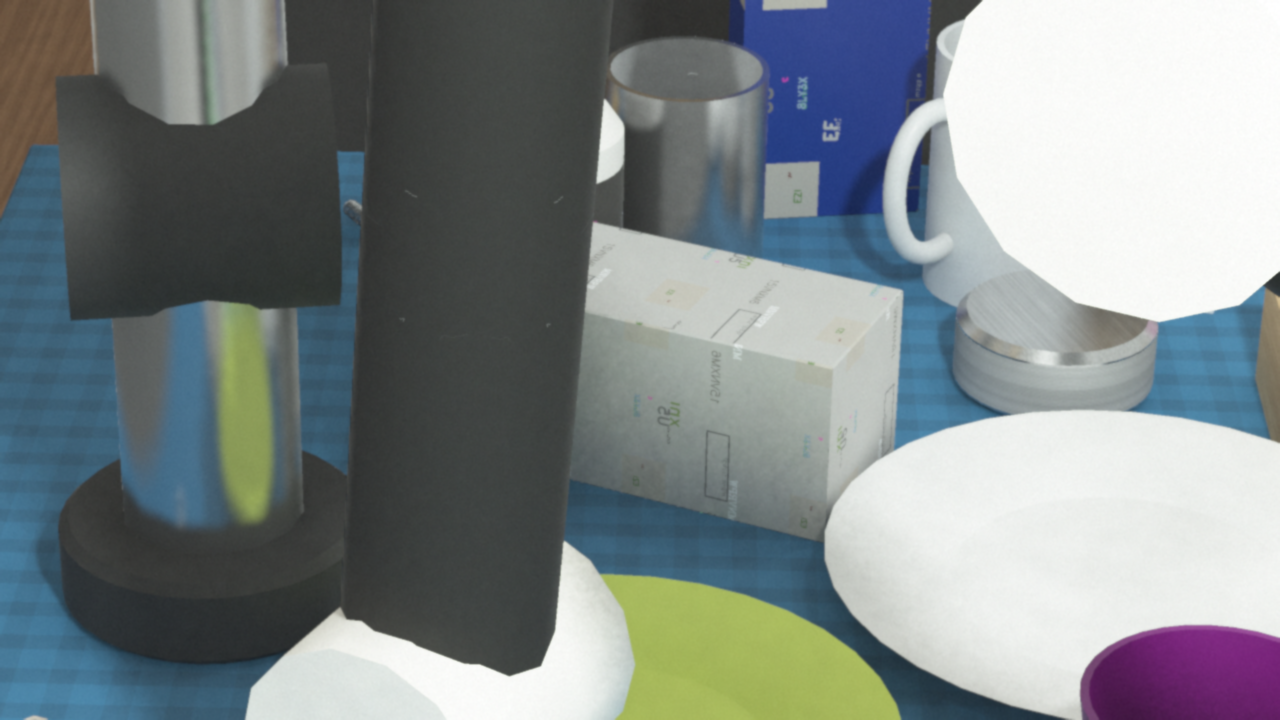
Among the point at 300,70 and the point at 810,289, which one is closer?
the point at 300,70

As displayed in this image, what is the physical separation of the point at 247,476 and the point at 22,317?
287 mm

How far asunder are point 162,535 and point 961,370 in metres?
0.367

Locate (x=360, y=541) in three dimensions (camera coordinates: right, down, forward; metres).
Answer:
(-0.079, 0.051, 0.981)

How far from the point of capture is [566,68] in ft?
2.951

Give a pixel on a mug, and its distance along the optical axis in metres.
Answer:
[693, 140], 1.490 metres

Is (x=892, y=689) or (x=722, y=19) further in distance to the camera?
(x=722, y=19)

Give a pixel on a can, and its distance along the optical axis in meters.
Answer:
(1049, 350), 1.437 meters

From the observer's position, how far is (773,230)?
161.3 centimetres

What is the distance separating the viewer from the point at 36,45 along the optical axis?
3.573 metres

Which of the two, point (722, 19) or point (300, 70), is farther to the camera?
point (722, 19)

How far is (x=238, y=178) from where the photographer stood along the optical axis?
1.209 metres

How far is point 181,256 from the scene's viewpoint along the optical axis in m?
1.214

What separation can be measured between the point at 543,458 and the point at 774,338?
1.293 ft

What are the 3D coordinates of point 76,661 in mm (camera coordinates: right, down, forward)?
(-208, 111, 1282)

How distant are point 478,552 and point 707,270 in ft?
1.467

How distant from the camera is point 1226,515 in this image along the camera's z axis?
4.526 ft

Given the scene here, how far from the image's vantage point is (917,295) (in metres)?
1.556

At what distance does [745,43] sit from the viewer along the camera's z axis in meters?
1.578
